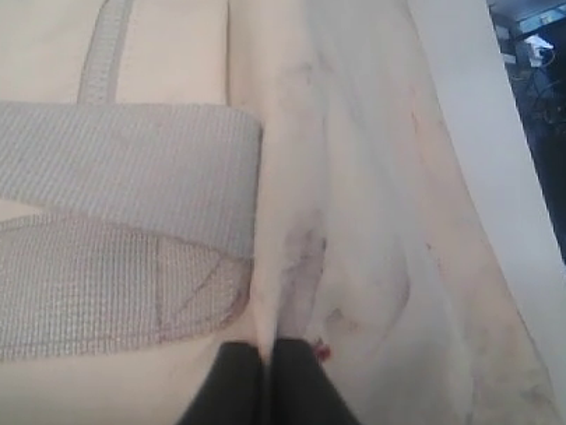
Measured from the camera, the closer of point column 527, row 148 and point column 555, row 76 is point column 527, row 148.
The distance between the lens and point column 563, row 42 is 2.8 m.
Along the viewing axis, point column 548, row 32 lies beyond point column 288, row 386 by 2.7 m.
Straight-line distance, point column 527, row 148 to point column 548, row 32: 2.3 m.
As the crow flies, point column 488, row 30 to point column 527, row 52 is 2.2 m.
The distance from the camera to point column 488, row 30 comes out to 0.7 m.
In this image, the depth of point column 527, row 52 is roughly 2.8 m.
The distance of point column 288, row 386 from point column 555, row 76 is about 3.0 m.
